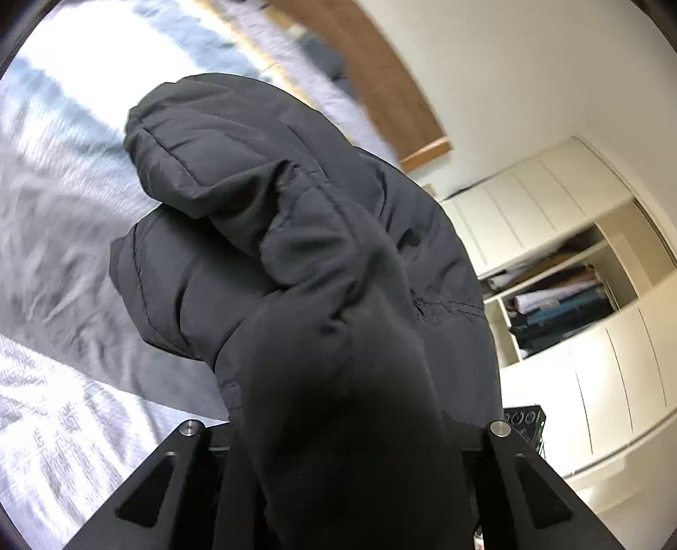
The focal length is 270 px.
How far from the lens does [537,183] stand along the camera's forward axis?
159.7 cm

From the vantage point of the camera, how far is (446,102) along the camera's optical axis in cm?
138.8

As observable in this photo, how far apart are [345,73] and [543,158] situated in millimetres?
1729

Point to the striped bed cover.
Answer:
(55, 207)

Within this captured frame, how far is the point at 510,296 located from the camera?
60.00 inches

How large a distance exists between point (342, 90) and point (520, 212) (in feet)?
4.81

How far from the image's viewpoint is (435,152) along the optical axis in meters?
1.65

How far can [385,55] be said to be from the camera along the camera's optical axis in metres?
1.12

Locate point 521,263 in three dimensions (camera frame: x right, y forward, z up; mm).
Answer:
(1243, 1542, 90)

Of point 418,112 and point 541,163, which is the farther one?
point 541,163

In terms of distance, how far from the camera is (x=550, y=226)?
142.1cm

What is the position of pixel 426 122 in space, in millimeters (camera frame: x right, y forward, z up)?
(559, 1486, 996)

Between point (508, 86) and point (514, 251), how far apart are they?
1183 millimetres

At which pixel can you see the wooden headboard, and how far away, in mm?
(375,80), 1251 mm

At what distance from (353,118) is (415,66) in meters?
0.61

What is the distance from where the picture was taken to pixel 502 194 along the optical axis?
5.821 feet

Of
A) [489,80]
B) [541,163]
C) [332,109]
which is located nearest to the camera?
[332,109]

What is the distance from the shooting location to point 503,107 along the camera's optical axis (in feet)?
4.50

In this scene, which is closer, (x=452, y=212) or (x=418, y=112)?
(x=418, y=112)
